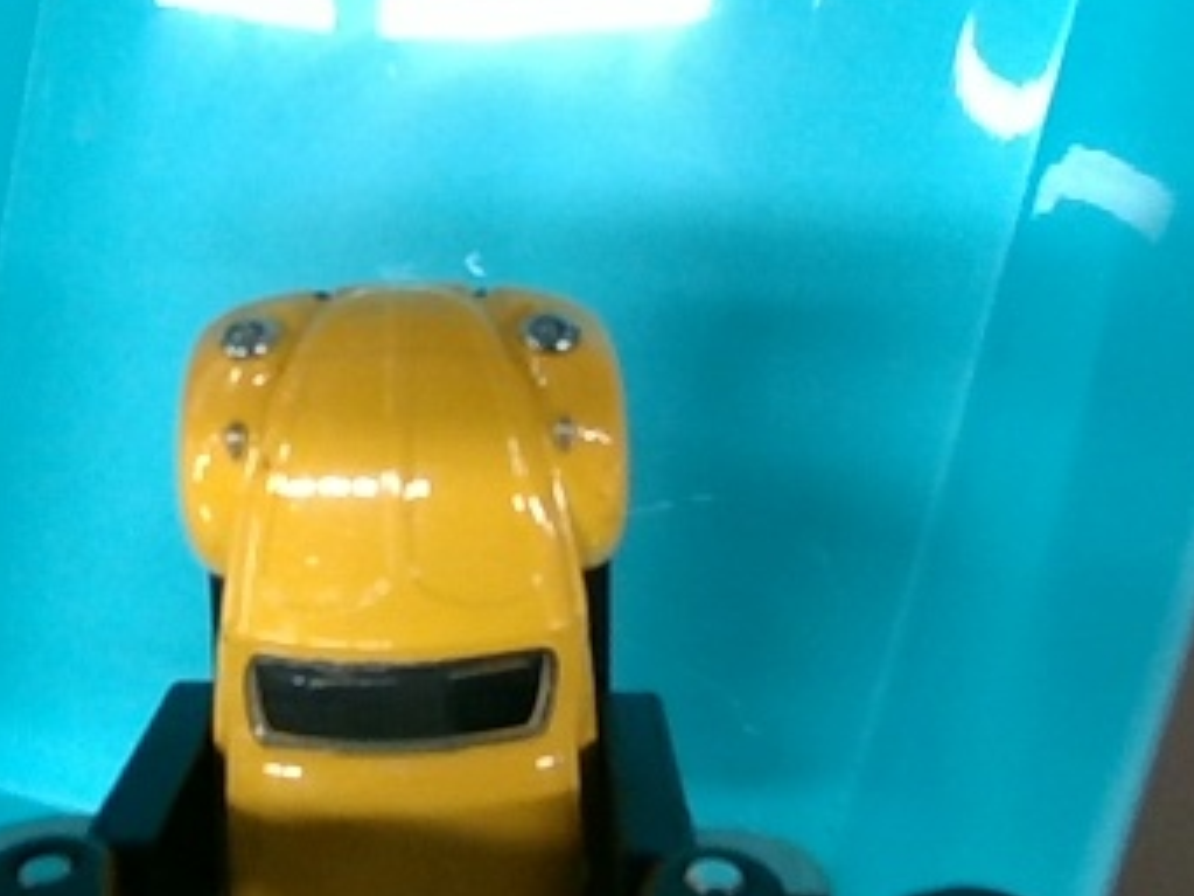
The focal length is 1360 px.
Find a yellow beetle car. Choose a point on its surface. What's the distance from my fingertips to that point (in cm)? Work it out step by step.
Where the fingertips would meet: pixel (412, 815), depth ≈ 16.4 cm
Yellow beetle car: pixel (404, 453), depth ≈ 13.7 cm
Ahead = object depth − fingertip depth = 13.7 − 16.4 = -2.7 cm
Right of the fingertips ≈ 0.1 cm
Down from the fingertips ≈ -4.7 cm
Total distance = √(ahead² + right² + down²) = √((-2.7)² + 0.1² + (-4.7)²) = 5.4 cm
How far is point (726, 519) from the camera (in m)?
0.309
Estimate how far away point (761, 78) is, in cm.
29.7
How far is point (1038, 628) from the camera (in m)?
0.250
